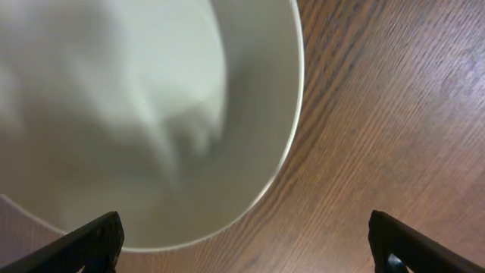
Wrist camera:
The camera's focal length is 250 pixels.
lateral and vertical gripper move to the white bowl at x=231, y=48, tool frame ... 6 mm left, 58 mm up
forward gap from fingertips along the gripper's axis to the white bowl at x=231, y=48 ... 80 mm
